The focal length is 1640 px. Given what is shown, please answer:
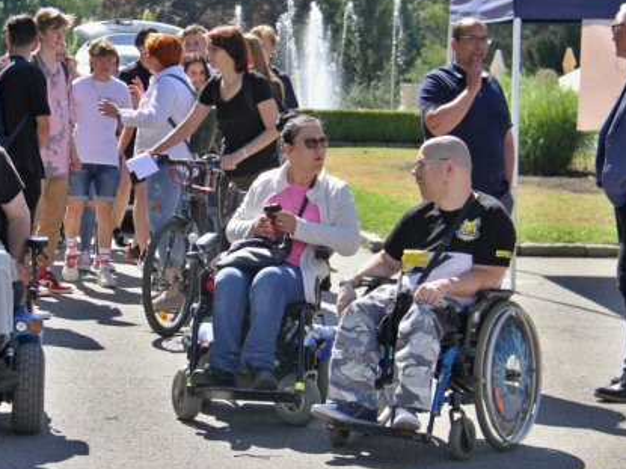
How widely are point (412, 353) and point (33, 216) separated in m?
4.87

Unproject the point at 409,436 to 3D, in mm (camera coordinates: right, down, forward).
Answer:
(406, 852, 6968)

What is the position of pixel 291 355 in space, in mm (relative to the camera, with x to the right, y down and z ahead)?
(-99, 562, 7678)

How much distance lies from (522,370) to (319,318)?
1122mm

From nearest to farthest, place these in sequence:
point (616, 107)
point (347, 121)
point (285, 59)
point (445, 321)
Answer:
point (445, 321), point (616, 107), point (347, 121), point (285, 59)

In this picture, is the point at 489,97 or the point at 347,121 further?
the point at 347,121

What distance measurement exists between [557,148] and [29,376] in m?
20.5

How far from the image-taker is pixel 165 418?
7832 millimetres

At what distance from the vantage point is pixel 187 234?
422 inches

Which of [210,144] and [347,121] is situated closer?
[210,144]

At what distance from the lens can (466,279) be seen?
7228mm

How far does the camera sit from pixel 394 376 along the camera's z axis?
710 centimetres

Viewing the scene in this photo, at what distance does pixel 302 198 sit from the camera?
318 inches

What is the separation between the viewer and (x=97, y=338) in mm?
10265

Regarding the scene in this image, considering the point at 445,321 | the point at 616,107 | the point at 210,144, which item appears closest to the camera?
the point at 445,321

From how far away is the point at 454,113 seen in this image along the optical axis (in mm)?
9466

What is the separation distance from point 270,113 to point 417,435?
3563 mm

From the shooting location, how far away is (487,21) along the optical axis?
1325cm

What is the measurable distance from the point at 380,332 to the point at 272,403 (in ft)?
4.54

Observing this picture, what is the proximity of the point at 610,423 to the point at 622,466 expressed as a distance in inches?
41.9

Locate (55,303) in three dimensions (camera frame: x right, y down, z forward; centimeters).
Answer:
(-185, 50, 1175)

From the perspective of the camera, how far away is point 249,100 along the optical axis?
10.1m
